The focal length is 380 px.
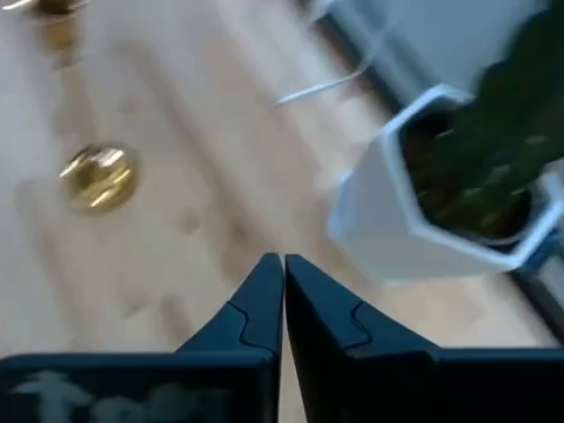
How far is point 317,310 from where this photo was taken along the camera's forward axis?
0.242 ft

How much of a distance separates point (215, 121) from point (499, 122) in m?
0.271

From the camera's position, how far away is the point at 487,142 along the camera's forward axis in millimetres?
238

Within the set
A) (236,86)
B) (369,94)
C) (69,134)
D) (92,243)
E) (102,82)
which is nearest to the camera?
(92,243)

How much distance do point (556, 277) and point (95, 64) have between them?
553mm

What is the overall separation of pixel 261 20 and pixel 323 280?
47.1 centimetres

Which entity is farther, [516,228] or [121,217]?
[121,217]

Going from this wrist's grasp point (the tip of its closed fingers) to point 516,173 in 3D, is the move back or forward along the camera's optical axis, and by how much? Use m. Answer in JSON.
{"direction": "forward", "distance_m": 0.131}

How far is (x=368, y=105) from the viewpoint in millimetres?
469

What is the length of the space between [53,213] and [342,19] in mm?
410

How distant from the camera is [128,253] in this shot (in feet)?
1.088

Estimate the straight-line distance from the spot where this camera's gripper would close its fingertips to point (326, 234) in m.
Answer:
0.282

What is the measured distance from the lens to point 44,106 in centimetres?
36.3

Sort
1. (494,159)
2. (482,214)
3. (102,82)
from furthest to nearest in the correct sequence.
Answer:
(102,82), (482,214), (494,159)

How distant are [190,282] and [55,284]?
0.369 feet

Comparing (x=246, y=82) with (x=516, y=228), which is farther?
(x=246, y=82)

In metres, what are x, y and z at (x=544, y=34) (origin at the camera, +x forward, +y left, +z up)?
(0.190, -0.126, 0.085)

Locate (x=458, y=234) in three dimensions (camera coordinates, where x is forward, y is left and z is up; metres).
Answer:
(0.276, -0.123, -0.016)

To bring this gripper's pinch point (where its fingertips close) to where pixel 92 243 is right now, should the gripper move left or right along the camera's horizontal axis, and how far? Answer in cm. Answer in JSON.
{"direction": "left", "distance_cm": 17.1}

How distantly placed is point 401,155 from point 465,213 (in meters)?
0.062

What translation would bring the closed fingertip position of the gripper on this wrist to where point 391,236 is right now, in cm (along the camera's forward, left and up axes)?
(17.2, -7.6, 0.0)

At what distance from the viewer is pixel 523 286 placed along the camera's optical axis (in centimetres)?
41.4

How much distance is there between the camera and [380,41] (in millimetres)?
495

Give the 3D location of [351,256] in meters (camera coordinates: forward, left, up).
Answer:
(0.372, -0.066, -0.043)

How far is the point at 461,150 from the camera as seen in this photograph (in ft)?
0.841

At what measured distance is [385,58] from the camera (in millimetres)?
485

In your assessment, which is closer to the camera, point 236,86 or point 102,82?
point 102,82
